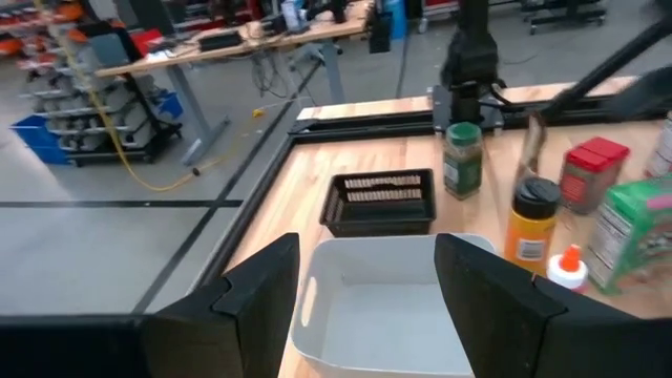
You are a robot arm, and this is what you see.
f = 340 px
Query: In the tool frame, what's the up/down move from the current aim to the green packet? Round it. Reply in plain English.
Result: That's 0.11 m down, gripper frame.
Query: Along the gripper's forward direction, how far do the fingertips have left to the green packet? Round it. Reply in plain English.
Result: Something like 0.19 m.
Query: Lateral offset, tool tip to the green packet? Round it. Reply in plain English.
Result: Roughly 0.27 m to the right.
